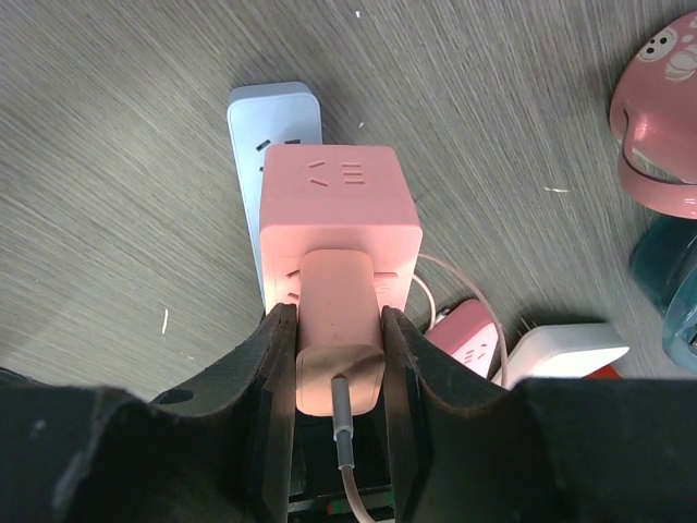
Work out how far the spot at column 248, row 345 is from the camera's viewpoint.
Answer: 104 mm
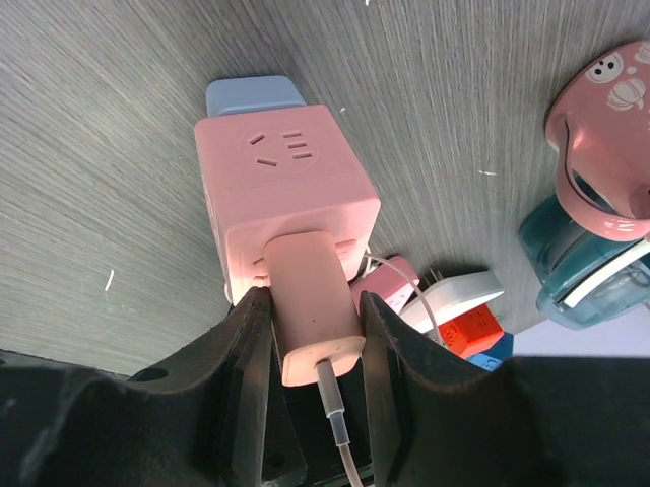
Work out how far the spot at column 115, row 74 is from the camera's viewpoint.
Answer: 164 mm
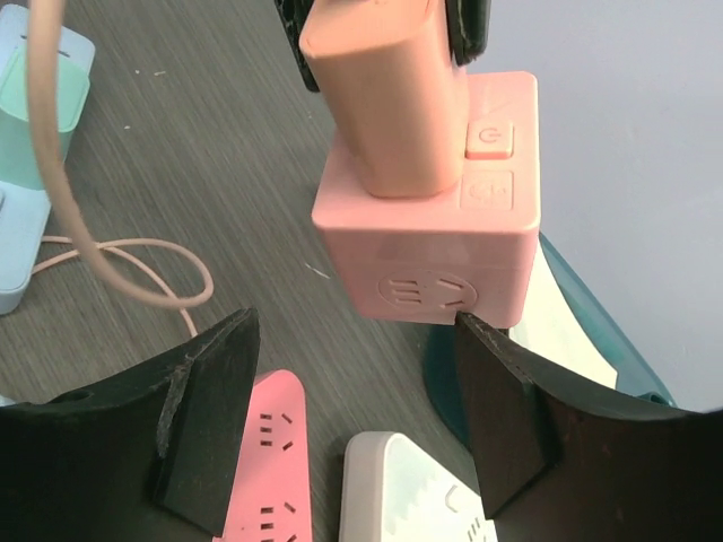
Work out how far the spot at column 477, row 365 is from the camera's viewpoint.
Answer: 119 mm
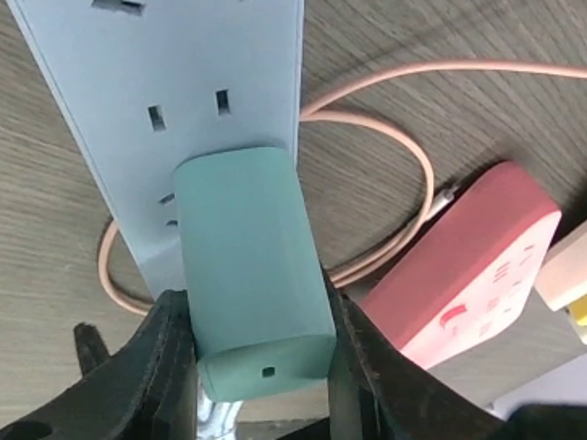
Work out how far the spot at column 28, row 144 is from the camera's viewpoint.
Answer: 161 mm
